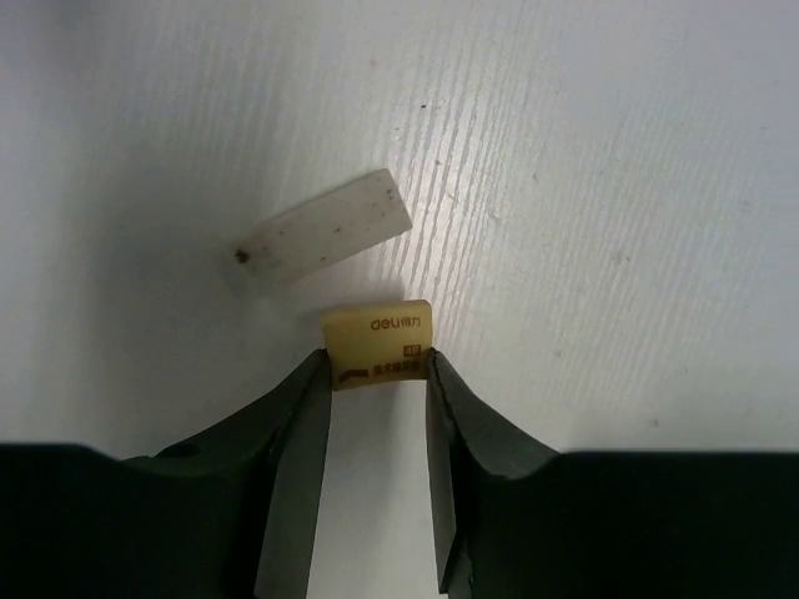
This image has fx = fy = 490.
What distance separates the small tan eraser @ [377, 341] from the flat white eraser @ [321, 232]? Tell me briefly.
It's about 0.038 meters.

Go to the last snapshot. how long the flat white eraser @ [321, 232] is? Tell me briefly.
Approximately 0.061 meters.

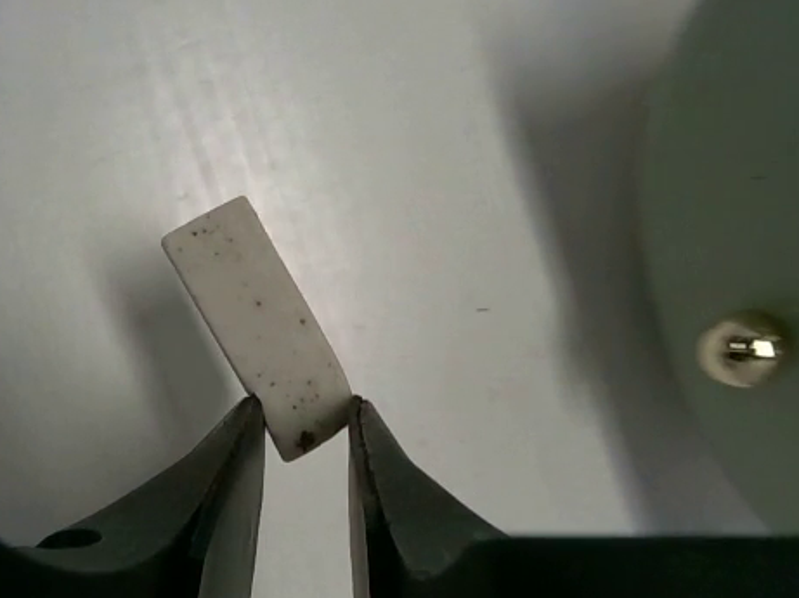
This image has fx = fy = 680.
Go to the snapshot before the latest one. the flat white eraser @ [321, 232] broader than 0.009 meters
yep

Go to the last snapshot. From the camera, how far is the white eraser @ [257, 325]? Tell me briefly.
That's 0.140 meters.

